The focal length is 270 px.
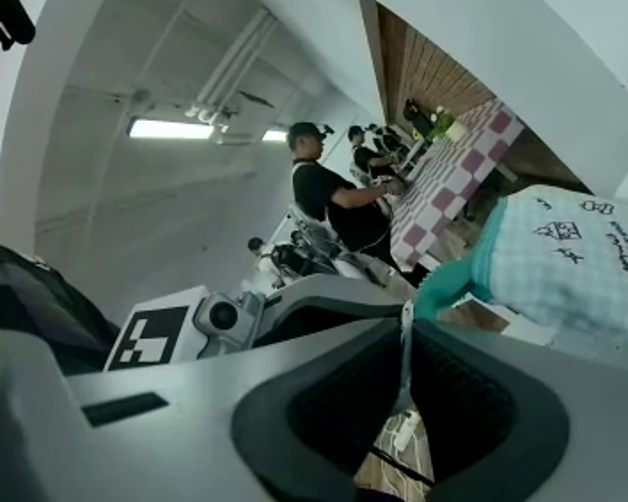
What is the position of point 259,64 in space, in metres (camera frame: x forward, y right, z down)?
(3.300, -0.918, -2.507)

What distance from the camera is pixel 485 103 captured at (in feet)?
3.179

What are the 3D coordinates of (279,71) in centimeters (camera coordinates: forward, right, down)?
(378.3, -71.6, -276.2)

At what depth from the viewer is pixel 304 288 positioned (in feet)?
0.636

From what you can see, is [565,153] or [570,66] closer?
[570,66]

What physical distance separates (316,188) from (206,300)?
142.4cm

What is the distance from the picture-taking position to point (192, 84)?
2.808 m

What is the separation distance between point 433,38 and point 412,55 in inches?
34.49

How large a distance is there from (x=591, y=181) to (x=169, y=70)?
11.306 ft

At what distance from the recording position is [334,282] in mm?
184

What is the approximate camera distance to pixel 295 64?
3807mm

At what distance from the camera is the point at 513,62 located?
331 mm

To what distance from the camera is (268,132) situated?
4603 millimetres

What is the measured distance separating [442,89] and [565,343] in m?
1.648

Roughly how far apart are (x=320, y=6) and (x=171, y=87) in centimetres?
230.1

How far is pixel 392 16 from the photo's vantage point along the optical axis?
0.884 m

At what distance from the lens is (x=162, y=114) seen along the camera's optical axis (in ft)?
8.730

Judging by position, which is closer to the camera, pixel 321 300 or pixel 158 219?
pixel 321 300

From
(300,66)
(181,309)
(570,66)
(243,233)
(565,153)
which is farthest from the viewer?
(243,233)

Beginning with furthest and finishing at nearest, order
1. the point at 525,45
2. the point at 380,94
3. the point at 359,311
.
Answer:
the point at 380,94 → the point at 525,45 → the point at 359,311

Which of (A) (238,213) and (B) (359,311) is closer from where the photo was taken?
(B) (359,311)

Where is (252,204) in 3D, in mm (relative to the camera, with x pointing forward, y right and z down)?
(5588, -1257, -898)

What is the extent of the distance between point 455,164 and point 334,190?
0.785 metres
